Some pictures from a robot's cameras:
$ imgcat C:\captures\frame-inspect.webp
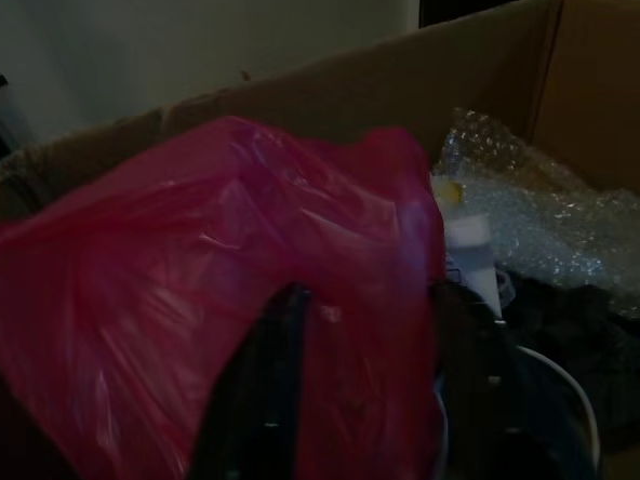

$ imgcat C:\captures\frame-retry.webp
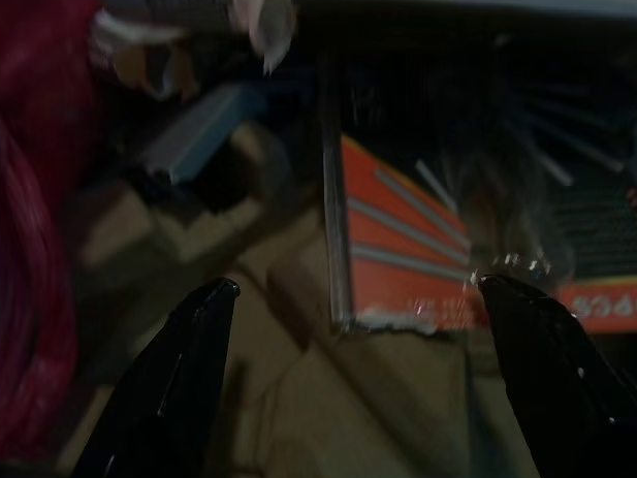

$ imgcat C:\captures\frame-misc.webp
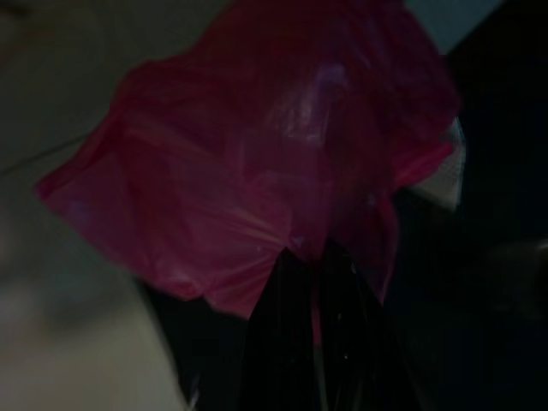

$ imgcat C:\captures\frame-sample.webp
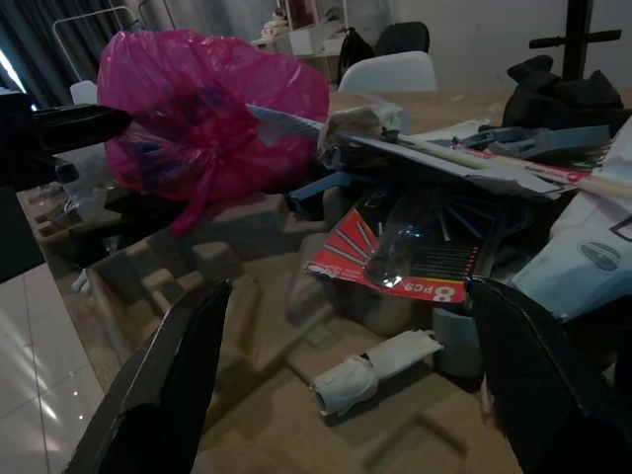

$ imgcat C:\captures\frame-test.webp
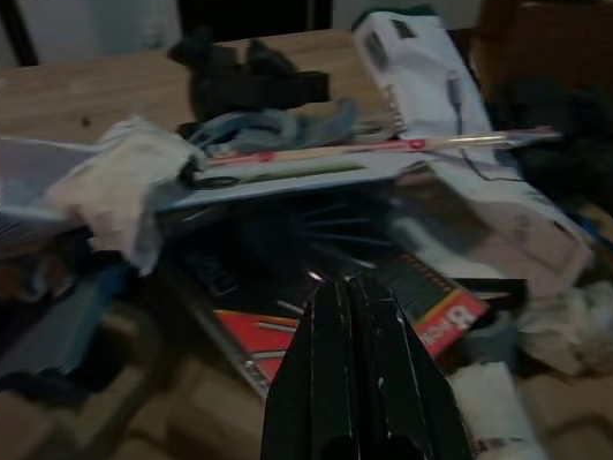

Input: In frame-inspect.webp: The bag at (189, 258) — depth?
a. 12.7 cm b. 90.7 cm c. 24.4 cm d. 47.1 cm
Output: a
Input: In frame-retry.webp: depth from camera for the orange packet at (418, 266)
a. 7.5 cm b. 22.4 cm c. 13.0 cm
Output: c
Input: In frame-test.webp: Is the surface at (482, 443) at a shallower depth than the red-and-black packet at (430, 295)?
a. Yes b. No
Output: a
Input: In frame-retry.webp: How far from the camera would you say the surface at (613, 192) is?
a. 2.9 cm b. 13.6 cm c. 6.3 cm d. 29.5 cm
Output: b
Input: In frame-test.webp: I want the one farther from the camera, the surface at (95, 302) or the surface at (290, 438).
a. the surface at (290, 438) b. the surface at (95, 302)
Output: b
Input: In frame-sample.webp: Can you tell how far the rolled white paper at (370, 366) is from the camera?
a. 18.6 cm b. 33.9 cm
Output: a
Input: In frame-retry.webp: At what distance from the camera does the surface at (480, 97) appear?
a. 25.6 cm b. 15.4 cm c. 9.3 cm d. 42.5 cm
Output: b
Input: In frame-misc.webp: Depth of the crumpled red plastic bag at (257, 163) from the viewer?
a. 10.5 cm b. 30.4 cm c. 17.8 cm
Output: a
